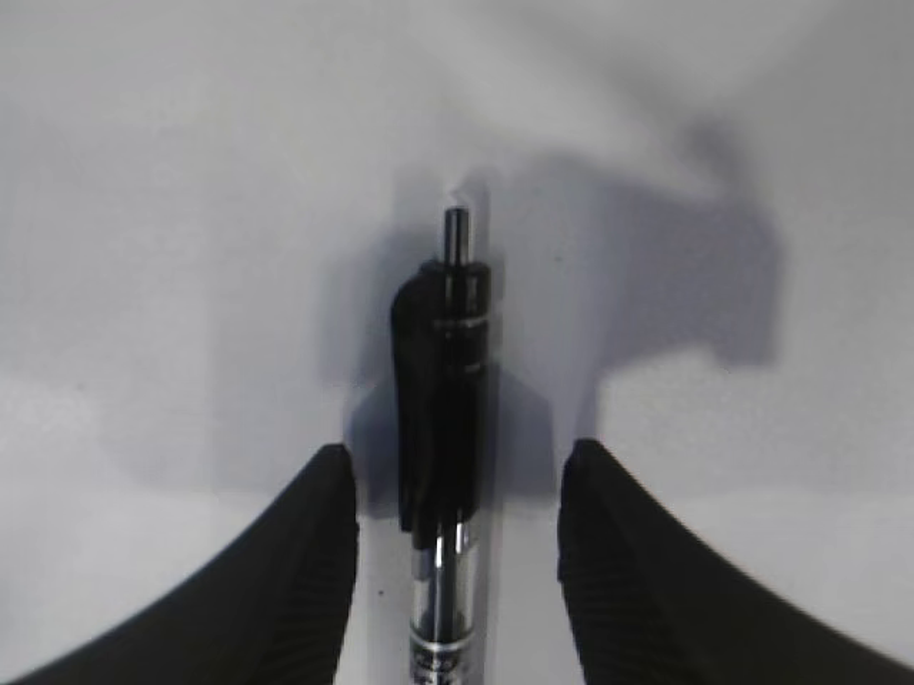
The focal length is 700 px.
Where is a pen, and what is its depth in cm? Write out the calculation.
Pixel: (439, 313)
Edges: (400, 445), (483, 445)
Size in the image = 483 − 400 = 83 px
Physical size ≈ 1.4 cm
Distance from the camera = focal length × physical size / size in the image = 700 × 1.4 / 83 = 11.8 cm
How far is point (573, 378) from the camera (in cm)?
12.1
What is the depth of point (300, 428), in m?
0.12
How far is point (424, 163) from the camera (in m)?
0.11
